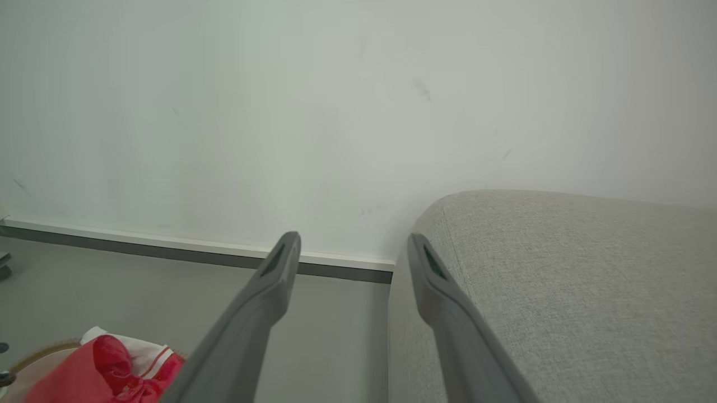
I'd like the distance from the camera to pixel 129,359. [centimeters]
Depth: 32.7 centimeters.
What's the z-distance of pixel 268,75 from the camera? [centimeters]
43.2 centimeters, roughly.
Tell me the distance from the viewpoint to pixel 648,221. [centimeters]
That's 27.5 centimeters.
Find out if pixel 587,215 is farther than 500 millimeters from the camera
no
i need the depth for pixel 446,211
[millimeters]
About 339 millimeters.
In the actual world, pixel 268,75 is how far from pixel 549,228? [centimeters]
~44.5 centimeters
